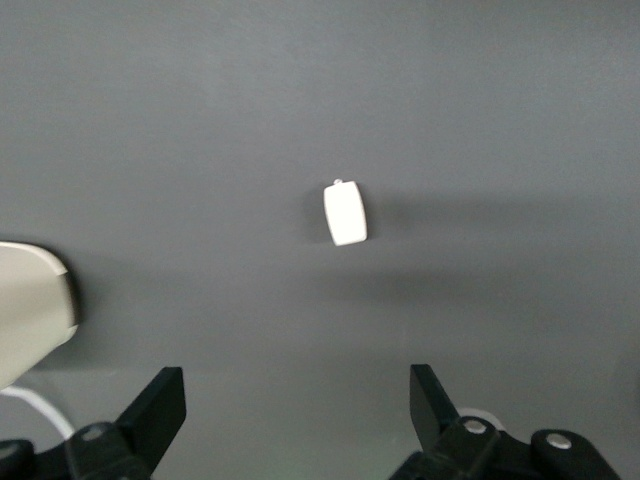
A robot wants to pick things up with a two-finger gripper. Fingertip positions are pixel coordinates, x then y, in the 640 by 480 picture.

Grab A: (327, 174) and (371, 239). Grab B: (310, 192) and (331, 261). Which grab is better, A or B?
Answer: A

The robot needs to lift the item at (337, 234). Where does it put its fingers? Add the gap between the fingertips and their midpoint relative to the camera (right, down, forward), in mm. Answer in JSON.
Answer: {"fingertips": [[318, 215], [372, 205]], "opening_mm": 59, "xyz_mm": [24, -37, 424]}

